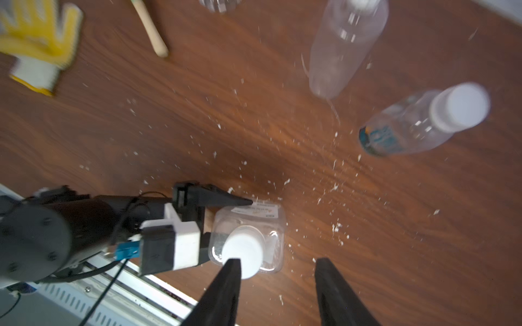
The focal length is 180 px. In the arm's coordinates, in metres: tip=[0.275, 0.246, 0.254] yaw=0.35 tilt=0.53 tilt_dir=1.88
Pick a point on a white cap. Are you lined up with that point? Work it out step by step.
White cap: pixel (459, 107)
Where the gripper would land: (268, 219)
Gap right in the picture ≈ 0.180 m
Gap up in the picture ≈ 0.107 m
Picture right, in the arm's axes = (cos(yaw), sin(yaw)) = (cos(0.35), sin(0.35)) = (0.939, 0.343)
Picture up, in the arm's axes = (-sin(yaw), cos(yaw)) = (-0.343, 0.939)
Move = gap right * picture right + gap up * picture up = 0.180 * (0.939, 0.343) + 0.107 * (-0.343, 0.939) = (0.132, 0.162) m
New position = tip + move = (0.275, 0.246) + (0.132, 0.162) = (0.407, 0.408) m
Distance to move = sqrt(0.132^2 + 0.162^2) = 0.209 m
Lined up (within 0.02 m)? 0.209 >= 0.02, so no
